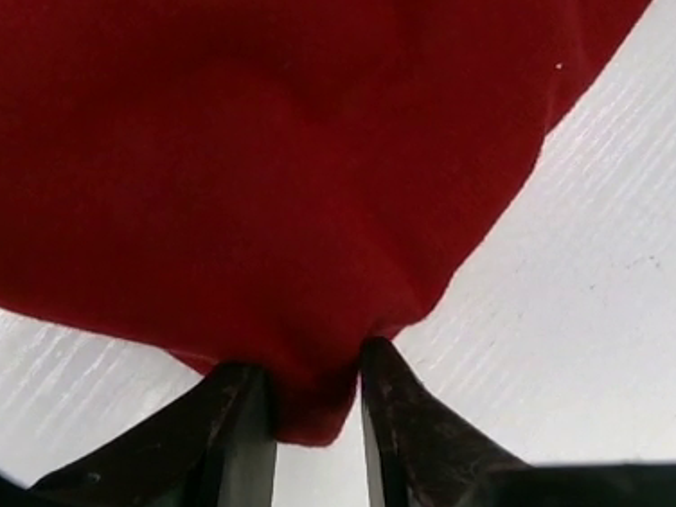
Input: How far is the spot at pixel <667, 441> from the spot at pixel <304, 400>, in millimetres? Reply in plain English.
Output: In the real scene, the spot at pixel <667, 441> and the spot at pixel <304, 400> are separated by 125 millimetres, point to point.
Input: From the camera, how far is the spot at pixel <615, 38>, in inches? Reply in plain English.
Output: Looking through the camera, the spot at pixel <615, 38> is about 5.7 inches away.
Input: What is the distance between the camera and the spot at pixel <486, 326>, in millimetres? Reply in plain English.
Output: The spot at pixel <486, 326> has a depth from the camera of 180 millimetres.
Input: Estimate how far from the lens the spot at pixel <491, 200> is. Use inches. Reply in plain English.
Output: The spot at pixel <491, 200> appears at a camera distance of 5.8 inches.
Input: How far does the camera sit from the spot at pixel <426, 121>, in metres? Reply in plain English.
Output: In camera coordinates, the spot at pixel <426, 121> has a depth of 0.140 metres.
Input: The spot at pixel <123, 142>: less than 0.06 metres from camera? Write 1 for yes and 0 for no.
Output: 0
